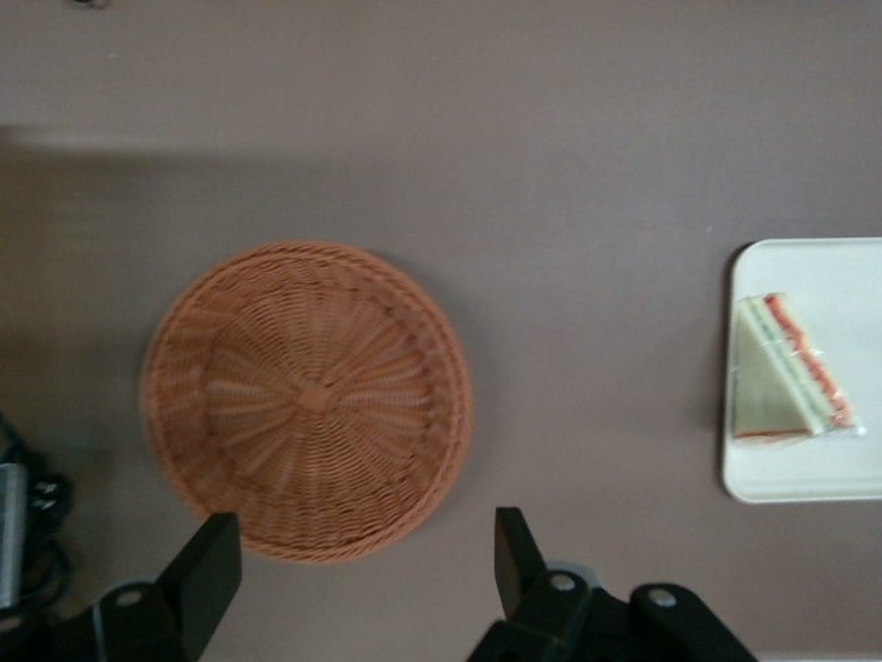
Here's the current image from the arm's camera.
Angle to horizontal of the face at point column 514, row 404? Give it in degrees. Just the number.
0

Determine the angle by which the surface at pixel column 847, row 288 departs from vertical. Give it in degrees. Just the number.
90

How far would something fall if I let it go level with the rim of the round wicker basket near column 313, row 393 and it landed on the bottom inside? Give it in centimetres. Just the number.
4.6

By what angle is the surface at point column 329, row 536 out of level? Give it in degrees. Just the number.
48

